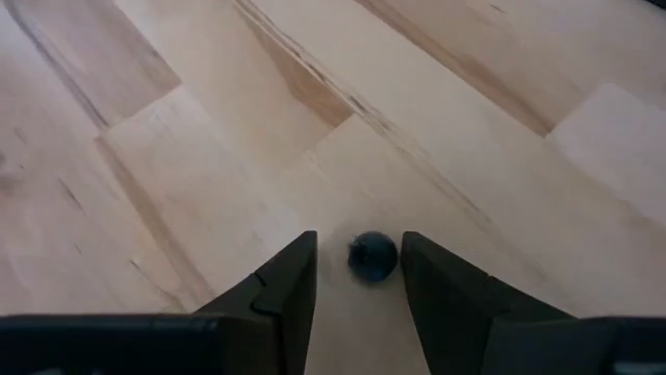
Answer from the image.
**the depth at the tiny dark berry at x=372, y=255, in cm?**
It's roughly 10.7 cm from the lens.

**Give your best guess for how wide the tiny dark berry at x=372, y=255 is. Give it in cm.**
1.5 cm or so.

